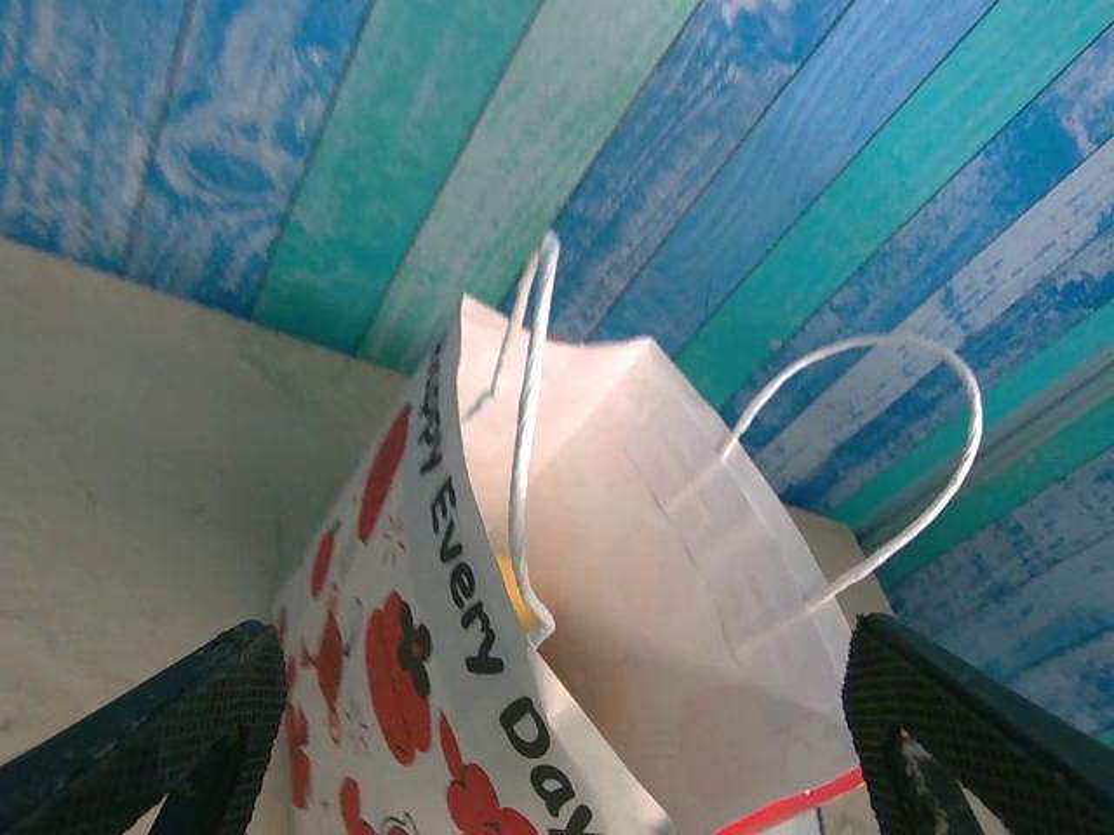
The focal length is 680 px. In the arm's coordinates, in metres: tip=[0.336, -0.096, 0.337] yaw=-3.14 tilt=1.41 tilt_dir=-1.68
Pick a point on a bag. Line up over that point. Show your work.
Bag: at (644, 574)
Spot straight below the gripper: below the image
Error right in the image ≈ 0.133 m
Error up in the image ≈ 0.160 m
Image right, in the arm's axes = (cos(yaw), sin(yaw)) = (cos(-3.14), sin(-3.14)) = (-1.000, -0.002)
Image up, in the arm's axes = (-sin(yaw), cos(yaw)) = (0.002, -1.000)
Move = error right * image right + error up * image up = 0.133 * (-1.000, -0.002) + 0.160 * (0.002, -1.000) = (-0.133, -0.160) m
Goal = tip + move = (0.336, -0.096) + (-0.133, -0.160) = (0.203, -0.256) m
Distance to move = sqrt((-0.133)^2 + (-0.160)^2) = 0.208 m
Lined up already (within 0.02 m)? 0.208 >= 0.02, so no
